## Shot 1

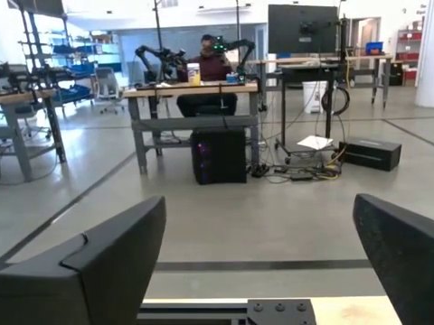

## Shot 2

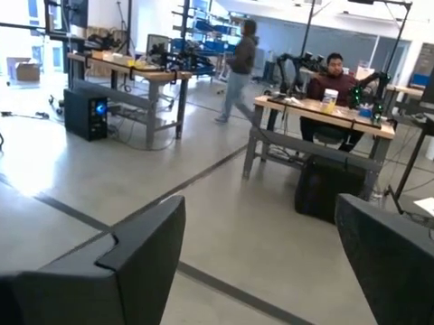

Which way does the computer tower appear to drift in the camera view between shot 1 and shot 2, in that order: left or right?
left
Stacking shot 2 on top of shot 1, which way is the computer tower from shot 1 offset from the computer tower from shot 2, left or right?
right
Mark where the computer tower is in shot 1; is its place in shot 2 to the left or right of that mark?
left
